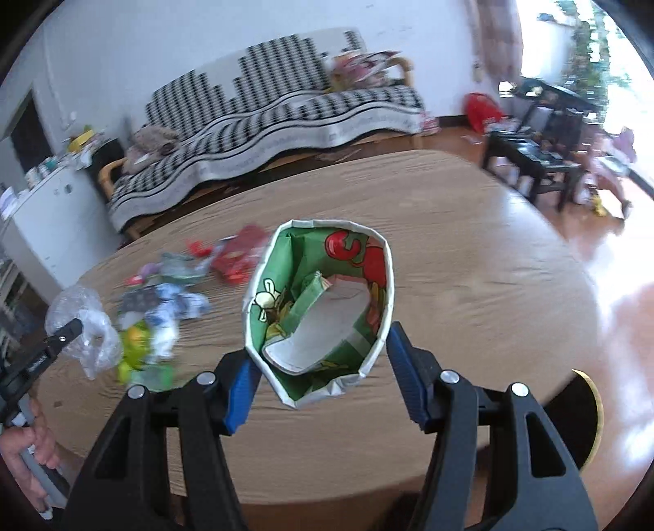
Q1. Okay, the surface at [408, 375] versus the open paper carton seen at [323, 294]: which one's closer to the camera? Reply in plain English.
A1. The surface at [408, 375] is nearer the lens.

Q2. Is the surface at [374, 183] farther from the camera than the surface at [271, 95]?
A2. no

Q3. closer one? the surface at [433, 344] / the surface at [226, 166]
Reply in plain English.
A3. The surface at [433, 344] sits closer.

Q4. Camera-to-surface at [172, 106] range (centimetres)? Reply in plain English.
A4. I'd estimate 112 cm.

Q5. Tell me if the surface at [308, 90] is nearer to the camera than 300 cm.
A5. yes

